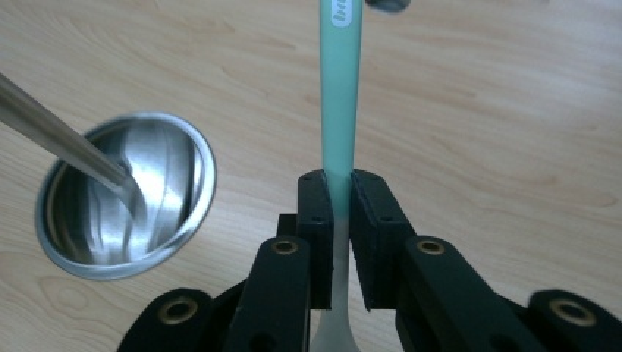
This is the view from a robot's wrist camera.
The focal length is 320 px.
Work out how far the green-handled spoon at 341,110 is from the camera's viewpoint.
(A) 4.9 centimetres (B) 8.8 centimetres (C) 15.8 centimetres (D) 2.8 centimetres
Answer: B
Estimate the camera's range to the spot at pixel 500,59.
(A) 15.0 centimetres (B) 30.0 centimetres
Answer: B
depth from camera for the spot at pixel 204,15
(A) 34.9 centimetres (B) 76.1 centimetres
Answer: A
Has the spot at pixel 116,238 got more than 30 centimetres of space between it and the camera?
(A) No (B) Yes
Answer: A
distance from camera to the spot at pixel 322,176?
(A) 16.9 centimetres (B) 10.1 centimetres
Answer: B
